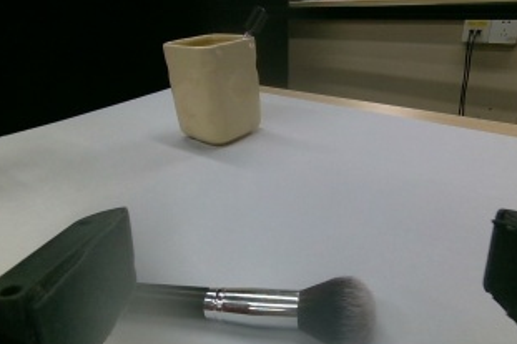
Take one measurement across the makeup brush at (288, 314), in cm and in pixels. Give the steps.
True span ≈ 10.5 cm
Edge pixels: (180, 314), (374, 314)
Apparent span = 374 − 180 = 194 px
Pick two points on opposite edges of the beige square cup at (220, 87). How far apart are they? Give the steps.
True span ≈ 9.8 cm
Edge pixels: (173, 96), (258, 81)
Apparent span = √((258 − 173)² + (96 − 81)²) = 86 px
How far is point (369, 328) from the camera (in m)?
0.173
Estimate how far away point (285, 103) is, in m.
0.537
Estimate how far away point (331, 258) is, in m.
0.238
